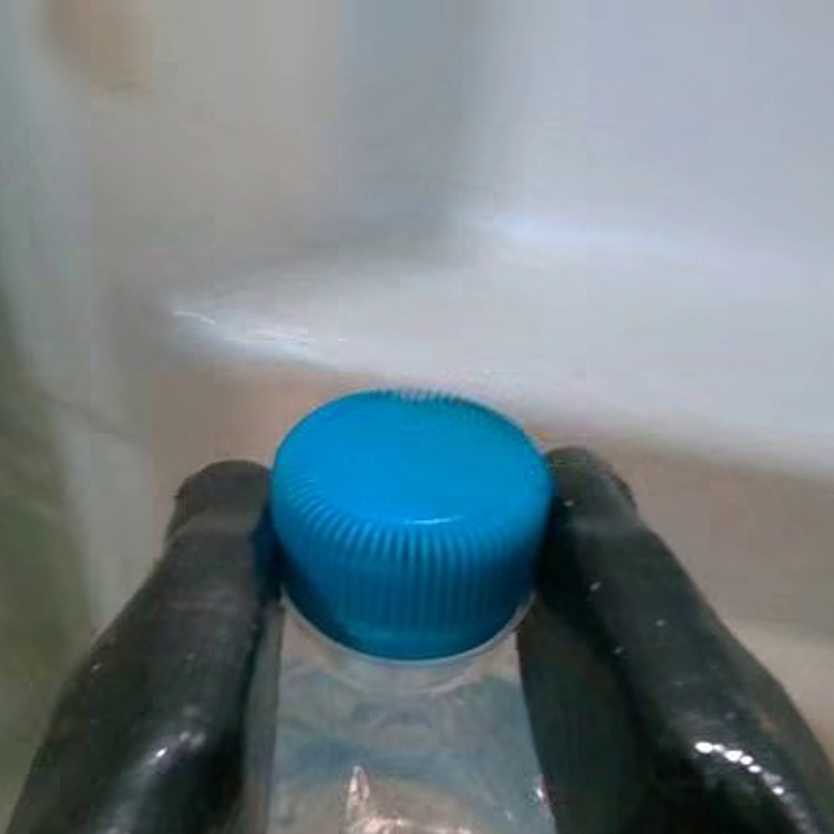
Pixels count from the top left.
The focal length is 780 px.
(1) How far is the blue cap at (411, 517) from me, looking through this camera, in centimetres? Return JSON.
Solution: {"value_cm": 7.5}
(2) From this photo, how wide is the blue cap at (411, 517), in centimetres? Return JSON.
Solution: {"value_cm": 2.8}
